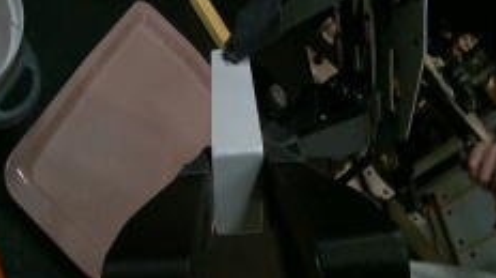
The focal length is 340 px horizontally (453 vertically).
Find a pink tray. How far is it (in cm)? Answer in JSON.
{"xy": [135, 110], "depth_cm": 31.4}
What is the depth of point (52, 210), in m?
0.220
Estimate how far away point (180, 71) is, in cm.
38.0
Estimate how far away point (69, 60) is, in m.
0.292
